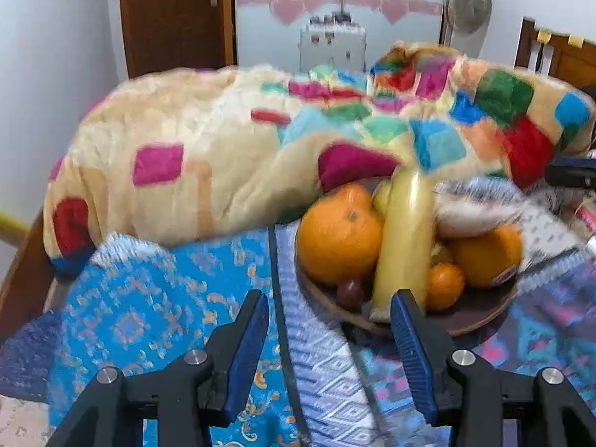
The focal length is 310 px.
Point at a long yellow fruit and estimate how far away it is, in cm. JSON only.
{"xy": [404, 263], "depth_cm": 18.6}
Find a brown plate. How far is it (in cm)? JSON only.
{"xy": [477, 307], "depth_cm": 20.6}
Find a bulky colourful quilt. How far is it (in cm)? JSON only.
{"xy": [184, 155], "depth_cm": 45.9}
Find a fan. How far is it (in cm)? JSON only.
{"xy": [466, 1], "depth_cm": 131.1}
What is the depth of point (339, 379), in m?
0.179
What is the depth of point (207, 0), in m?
1.845
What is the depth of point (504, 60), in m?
1.471
